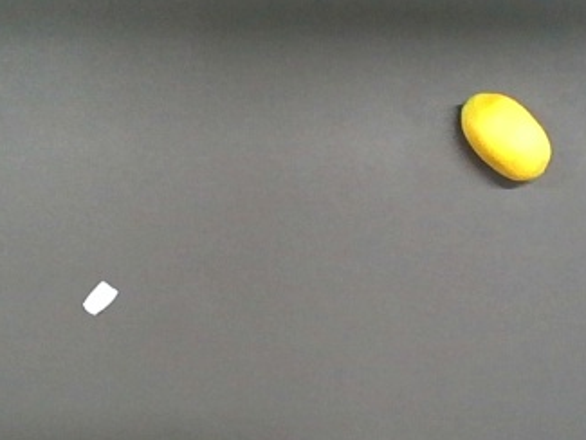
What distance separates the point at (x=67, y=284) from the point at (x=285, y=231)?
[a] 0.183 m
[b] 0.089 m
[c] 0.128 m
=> [a] 0.183 m
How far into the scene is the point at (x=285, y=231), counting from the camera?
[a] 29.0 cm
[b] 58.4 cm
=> [b] 58.4 cm
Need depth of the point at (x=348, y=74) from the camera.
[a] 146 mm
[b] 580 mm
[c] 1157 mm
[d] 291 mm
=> [b] 580 mm
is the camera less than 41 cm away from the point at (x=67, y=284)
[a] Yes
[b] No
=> [b] No
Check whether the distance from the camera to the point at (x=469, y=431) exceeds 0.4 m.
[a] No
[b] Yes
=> [b] Yes
